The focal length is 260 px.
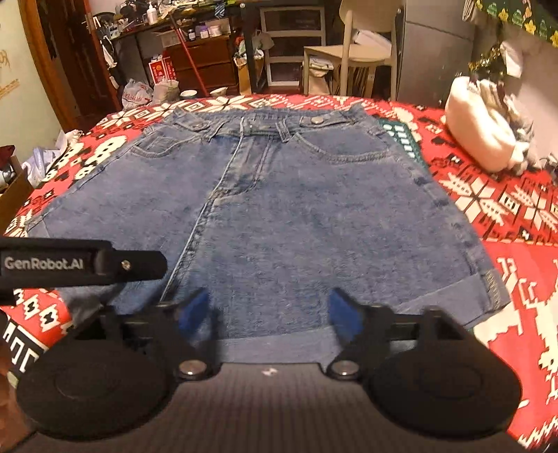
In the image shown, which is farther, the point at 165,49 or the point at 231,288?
the point at 165,49

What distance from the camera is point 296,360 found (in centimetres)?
14.8

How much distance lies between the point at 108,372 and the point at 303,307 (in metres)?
0.143

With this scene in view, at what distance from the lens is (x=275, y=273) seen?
19.1cm

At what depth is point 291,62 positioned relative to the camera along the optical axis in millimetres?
1645

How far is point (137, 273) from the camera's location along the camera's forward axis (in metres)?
0.111

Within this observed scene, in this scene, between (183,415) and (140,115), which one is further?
(140,115)

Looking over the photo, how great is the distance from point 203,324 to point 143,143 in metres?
0.307

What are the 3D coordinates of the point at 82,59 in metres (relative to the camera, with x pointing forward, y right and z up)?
(1.567, -1.780, 1.615)

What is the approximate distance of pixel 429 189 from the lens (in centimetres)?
22.9

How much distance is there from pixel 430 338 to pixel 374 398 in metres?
0.031

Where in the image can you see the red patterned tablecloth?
(516,209)

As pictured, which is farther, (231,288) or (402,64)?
(402,64)

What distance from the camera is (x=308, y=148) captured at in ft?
0.925

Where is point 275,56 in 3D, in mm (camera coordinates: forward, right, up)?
(1639, 51, 1299)

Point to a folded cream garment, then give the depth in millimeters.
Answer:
[481, 132], 231 millimeters

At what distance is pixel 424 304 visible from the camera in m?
0.159

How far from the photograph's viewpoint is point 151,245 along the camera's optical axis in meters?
0.220

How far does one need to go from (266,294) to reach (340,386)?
0.443 feet
